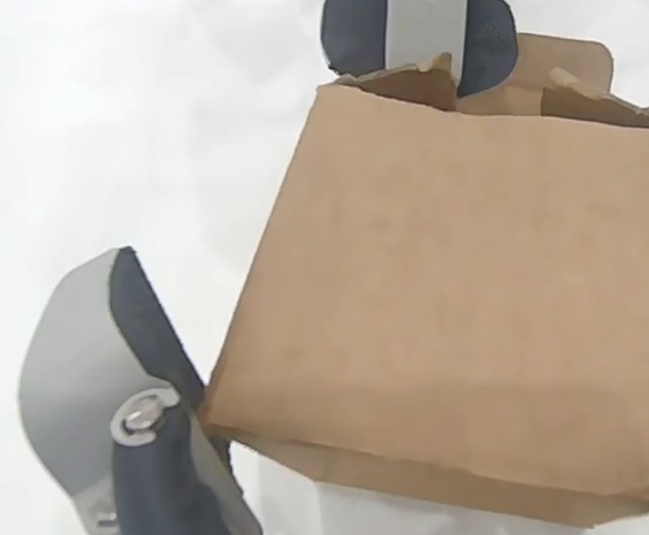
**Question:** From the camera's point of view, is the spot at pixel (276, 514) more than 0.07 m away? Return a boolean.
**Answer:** True

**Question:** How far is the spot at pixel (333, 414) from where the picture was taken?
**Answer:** About 0.093 m.

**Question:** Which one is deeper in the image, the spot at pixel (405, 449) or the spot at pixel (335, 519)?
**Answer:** The spot at pixel (335, 519).

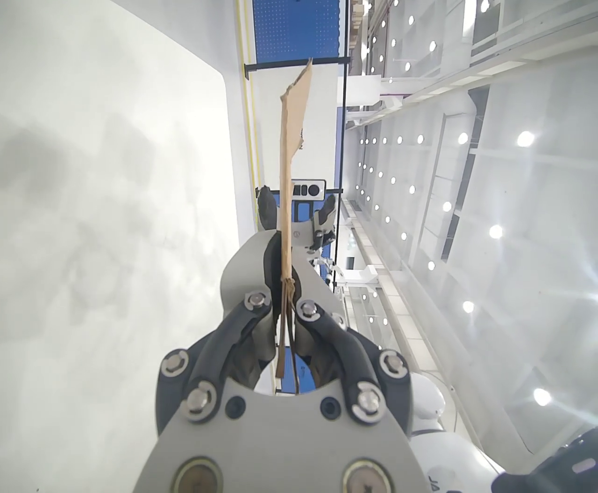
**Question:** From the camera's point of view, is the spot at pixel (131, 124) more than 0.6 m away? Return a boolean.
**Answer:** False

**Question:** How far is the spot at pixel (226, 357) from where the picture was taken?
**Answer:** About 0.070 m.

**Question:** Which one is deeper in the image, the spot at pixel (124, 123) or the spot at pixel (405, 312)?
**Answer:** The spot at pixel (405, 312).

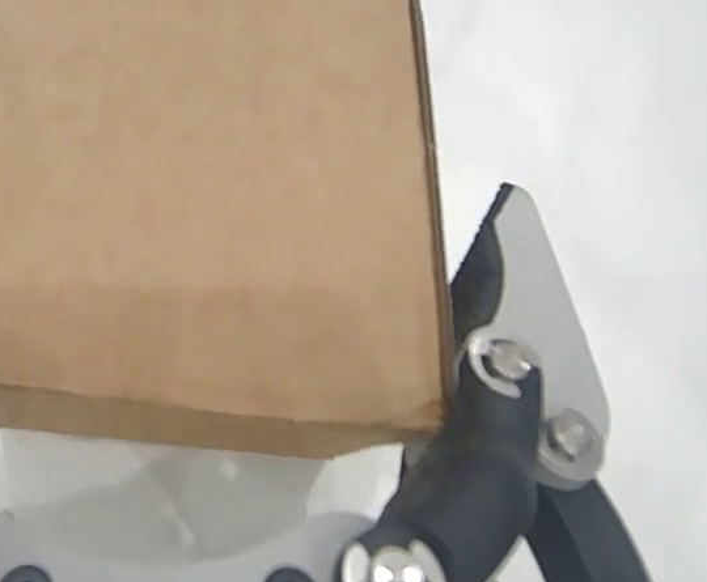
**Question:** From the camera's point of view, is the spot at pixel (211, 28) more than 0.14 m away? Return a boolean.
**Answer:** False

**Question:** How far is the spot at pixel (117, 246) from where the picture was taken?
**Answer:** About 0.090 m.

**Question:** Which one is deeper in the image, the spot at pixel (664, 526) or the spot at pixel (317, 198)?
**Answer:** The spot at pixel (664, 526).

